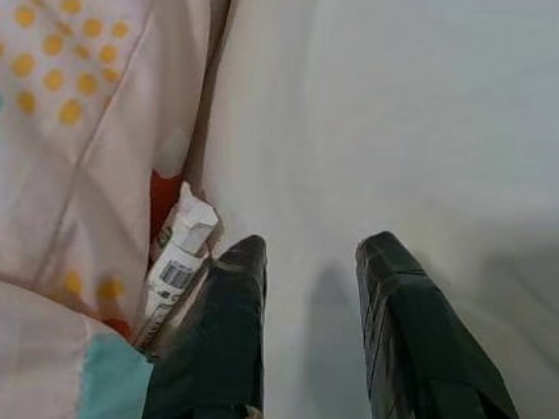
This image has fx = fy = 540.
**Is the surface at (386, 191) less than 7 cm out from the lens? Reply YES or NO.**
NO

**Looking at this photo, is the surface at (491, 390) or the surface at (56, 78) farther from where the picture was taken?**
the surface at (56, 78)

**Check whether the surface at (259, 363) lies at a greater depth than the surface at (164, 128). Reply YES or NO.**
NO

**Depth order question: does the surface at (179, 200) come after the surface at (557, 73) going away from the camera? Reply YES or NO.**
YES

**Estimate, in the real 3D scene, the distance from the surface at (259, 363) to the surface at (557, 73). Report lengths in cm.**
8.9 cm

